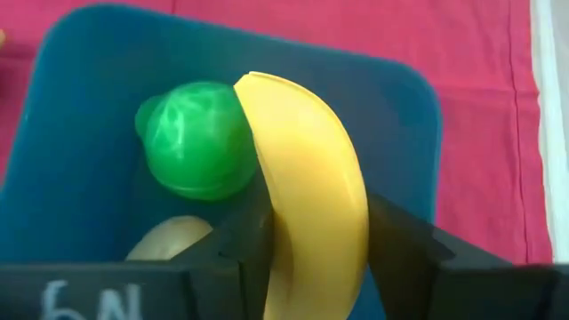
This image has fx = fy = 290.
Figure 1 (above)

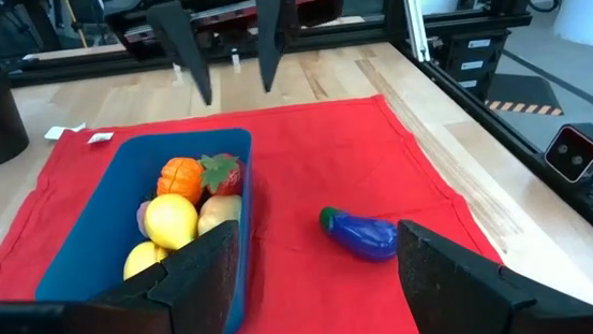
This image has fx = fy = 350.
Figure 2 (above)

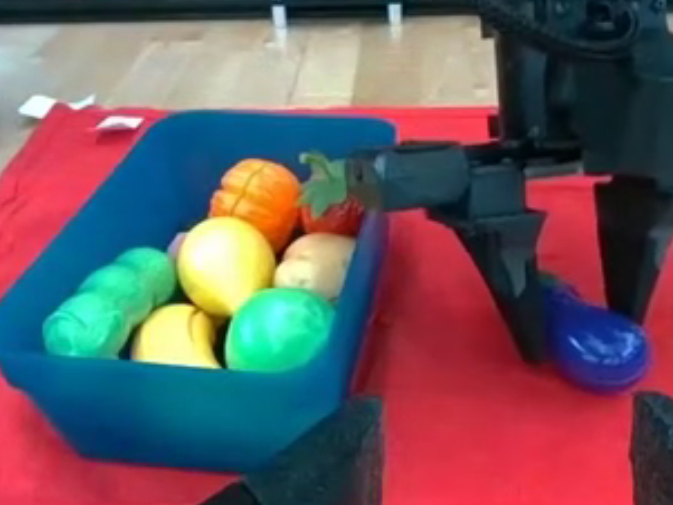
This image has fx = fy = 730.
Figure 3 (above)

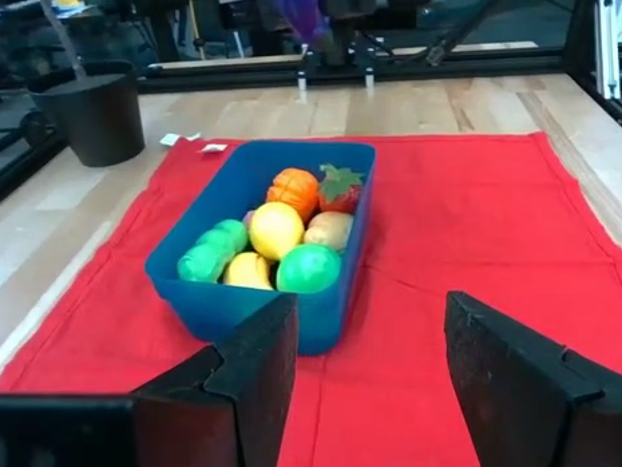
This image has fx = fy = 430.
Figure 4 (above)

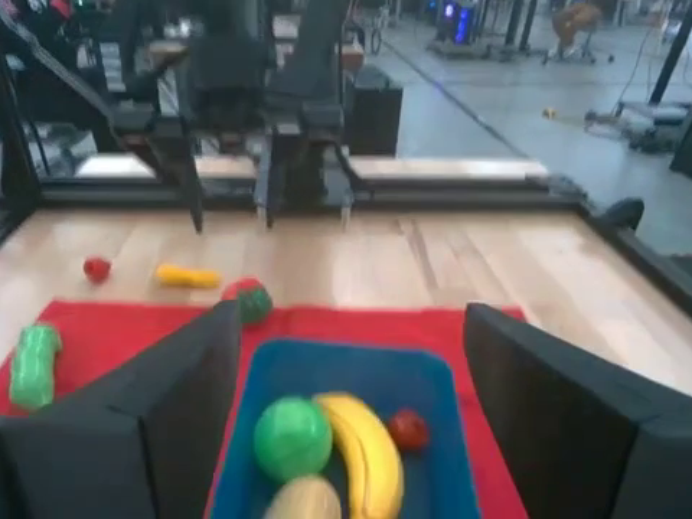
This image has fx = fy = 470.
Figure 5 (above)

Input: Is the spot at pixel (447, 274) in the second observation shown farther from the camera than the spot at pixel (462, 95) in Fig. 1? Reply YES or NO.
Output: NO
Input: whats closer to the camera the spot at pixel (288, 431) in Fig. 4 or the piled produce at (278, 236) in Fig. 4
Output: The spot at pixel (288, 431) in Fig. 4
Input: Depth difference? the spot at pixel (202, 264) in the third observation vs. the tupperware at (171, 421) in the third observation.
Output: 2.5 inches
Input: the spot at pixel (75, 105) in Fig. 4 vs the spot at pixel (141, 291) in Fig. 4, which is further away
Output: The spot at pixel (75, 105) in Fig. 4
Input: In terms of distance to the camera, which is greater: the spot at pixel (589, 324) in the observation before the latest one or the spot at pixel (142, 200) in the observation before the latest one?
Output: The spot at pixel (142, 200) in the observation before the latest one
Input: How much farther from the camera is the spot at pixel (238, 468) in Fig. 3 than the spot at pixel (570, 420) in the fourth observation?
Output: 8.6 inches
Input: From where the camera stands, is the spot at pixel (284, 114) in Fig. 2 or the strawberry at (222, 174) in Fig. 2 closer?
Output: The strawberry at (222, 174) in Fig. 2
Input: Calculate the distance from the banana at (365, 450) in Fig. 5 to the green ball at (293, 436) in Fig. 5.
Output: 1.8 inches
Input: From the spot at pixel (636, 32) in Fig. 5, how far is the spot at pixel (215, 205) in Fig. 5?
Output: 220.7 inches
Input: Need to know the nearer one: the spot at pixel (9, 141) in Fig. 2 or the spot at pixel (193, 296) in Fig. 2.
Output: The spot at pixel (193, 296) in Fig. 2
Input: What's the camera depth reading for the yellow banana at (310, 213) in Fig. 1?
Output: 3.5 inches
